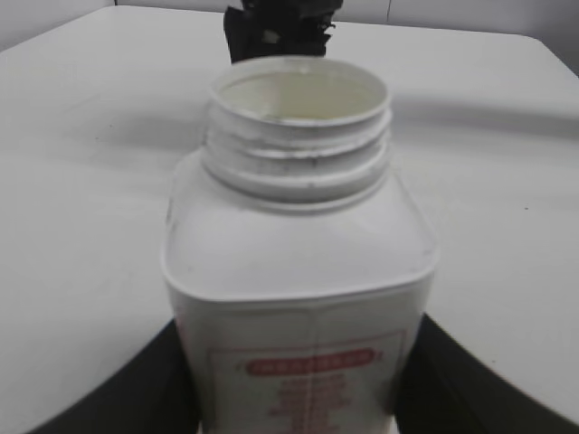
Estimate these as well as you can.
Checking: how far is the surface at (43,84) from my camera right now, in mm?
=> 359 millimeters
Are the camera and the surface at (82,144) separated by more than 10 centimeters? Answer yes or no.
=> yes
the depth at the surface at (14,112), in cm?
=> 31.9 centimeters
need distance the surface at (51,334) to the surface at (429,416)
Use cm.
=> 14.5 centimeters
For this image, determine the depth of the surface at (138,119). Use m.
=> 0.315 meters
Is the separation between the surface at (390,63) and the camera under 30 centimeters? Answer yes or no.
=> no
